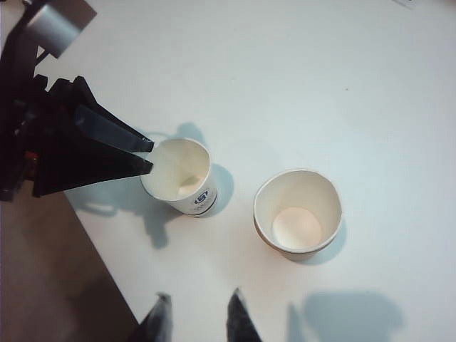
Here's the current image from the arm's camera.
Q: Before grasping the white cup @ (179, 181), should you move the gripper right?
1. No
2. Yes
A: 1. No
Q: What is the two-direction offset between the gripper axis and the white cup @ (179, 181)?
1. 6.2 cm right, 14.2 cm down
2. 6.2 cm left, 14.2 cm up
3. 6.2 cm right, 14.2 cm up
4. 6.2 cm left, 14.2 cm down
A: 4. 6.2 cm left, 14.2 cm down
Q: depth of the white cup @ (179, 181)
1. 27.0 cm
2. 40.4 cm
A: 2. 40.4 cm
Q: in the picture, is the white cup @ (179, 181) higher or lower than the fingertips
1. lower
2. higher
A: 2. higher
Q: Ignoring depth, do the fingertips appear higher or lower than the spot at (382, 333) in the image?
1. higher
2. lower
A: 1. higher
